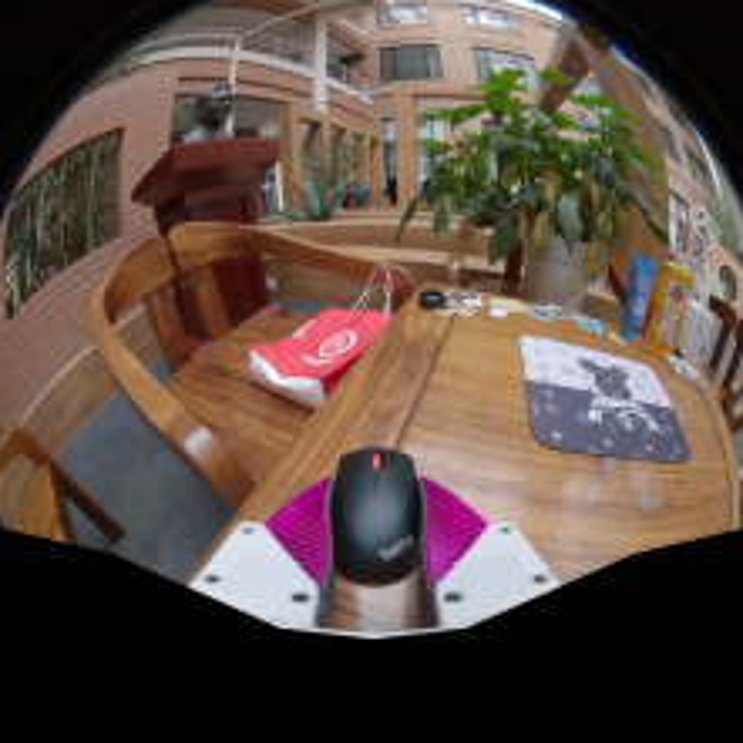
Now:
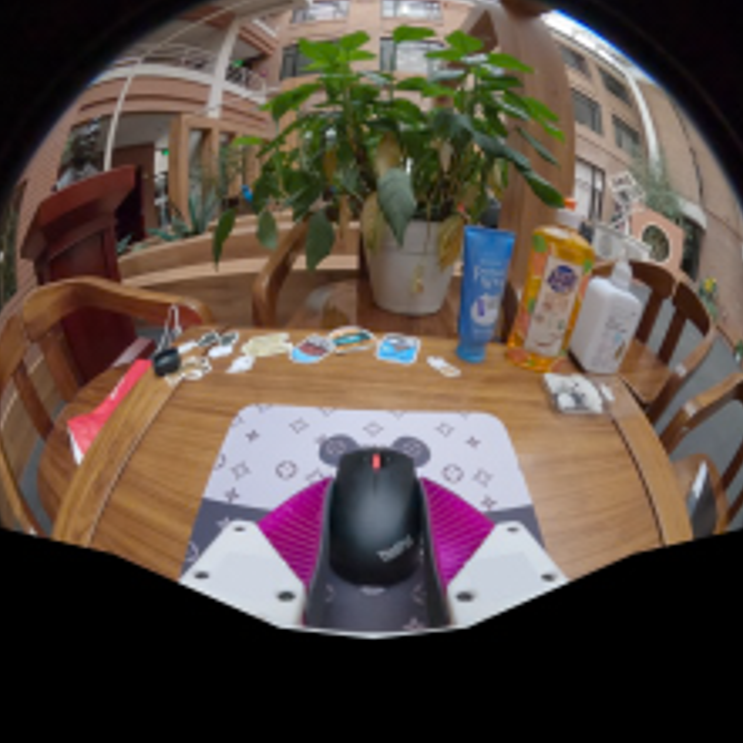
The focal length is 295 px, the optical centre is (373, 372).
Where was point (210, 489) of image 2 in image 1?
[527, 375]
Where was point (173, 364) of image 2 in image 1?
[439, 302]
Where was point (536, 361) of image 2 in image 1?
[660, 346]
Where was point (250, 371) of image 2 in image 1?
[508, 318]
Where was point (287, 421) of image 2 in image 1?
[554, 347]
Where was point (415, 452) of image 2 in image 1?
[621, 373]
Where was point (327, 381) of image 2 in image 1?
[562, 332]
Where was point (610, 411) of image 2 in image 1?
[698, 382]
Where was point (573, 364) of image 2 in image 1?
[677, 355]
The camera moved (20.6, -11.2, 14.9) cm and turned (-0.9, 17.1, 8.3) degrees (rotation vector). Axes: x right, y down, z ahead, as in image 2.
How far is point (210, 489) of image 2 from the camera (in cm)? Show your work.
Match in image 1: (527, 375)
Lens distortion: too large to triangulate
Depth ≈ 19.2 cm
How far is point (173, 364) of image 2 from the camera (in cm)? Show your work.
Match in image 1: (439, 302)
Lens distortion: too large to triangulate
Depth ≈ 30.6 cm
